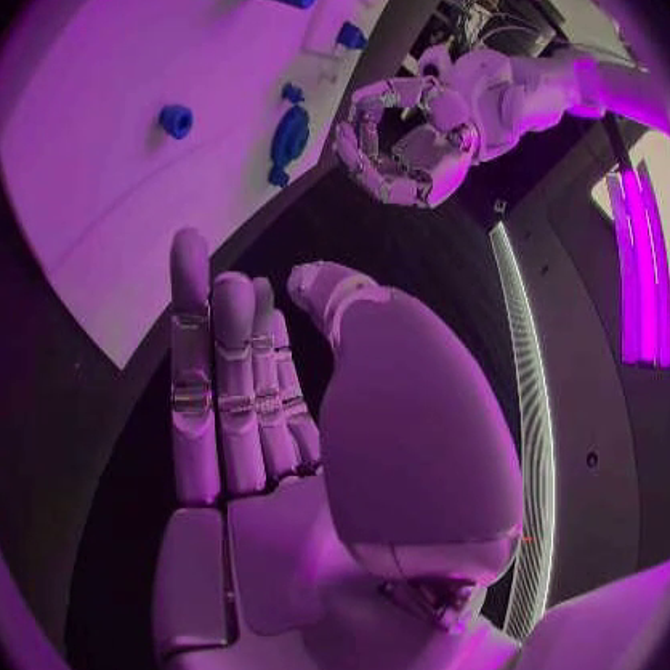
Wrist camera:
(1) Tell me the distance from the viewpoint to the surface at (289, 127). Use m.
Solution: About 0.186m.
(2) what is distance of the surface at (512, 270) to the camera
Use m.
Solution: Roughly 1.923m from the viewpoint.
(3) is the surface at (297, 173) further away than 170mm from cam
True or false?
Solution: true
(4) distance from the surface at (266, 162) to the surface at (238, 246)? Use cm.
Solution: It's about 10.2cm.
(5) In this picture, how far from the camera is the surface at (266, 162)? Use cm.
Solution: Looks like 20.8cm.
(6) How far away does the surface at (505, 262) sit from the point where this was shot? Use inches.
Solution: It's roughly 80.1in from the lens.
